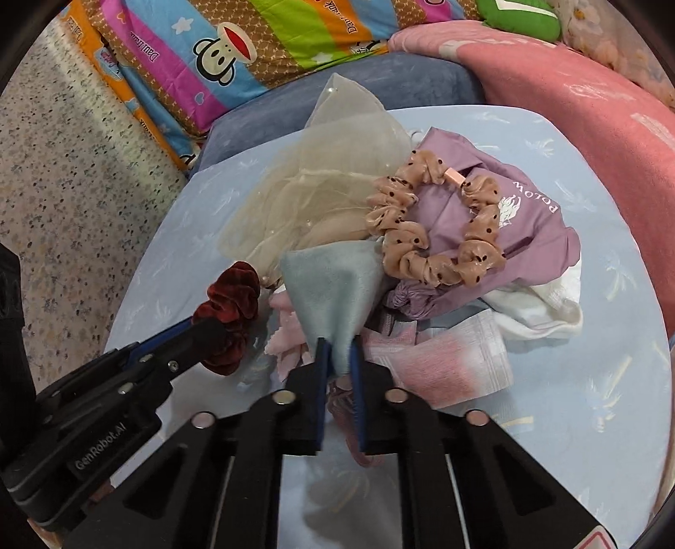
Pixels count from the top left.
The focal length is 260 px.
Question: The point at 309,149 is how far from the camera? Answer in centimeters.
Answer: The camera is 15.0 cm from the point at 309,149.

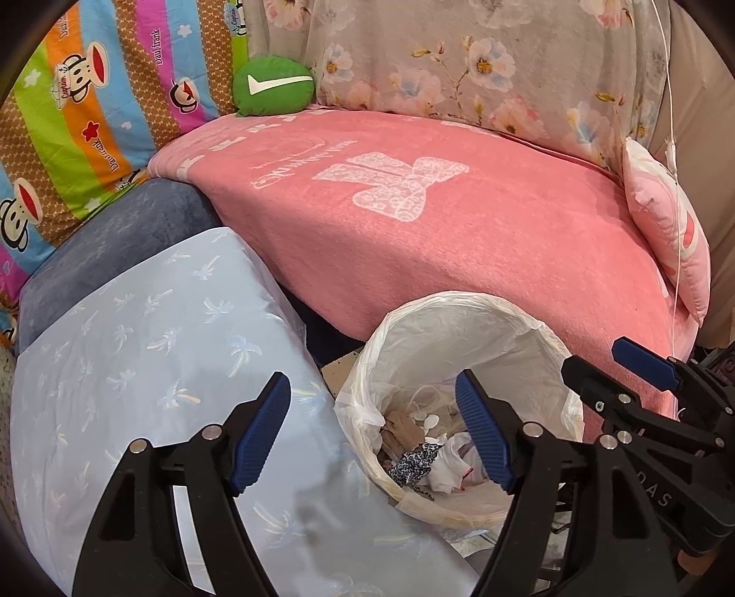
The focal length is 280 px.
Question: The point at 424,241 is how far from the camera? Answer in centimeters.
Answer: The camera is 34.7 cm from the point at 424,241.

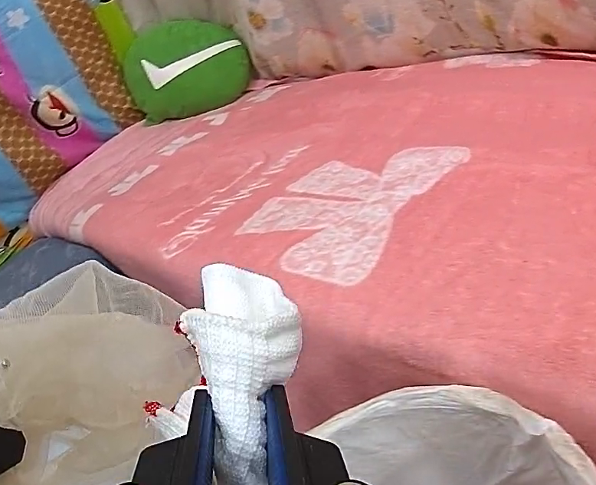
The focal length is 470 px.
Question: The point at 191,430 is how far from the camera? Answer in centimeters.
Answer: The camera is 9.3 cm from the point at 191,430.

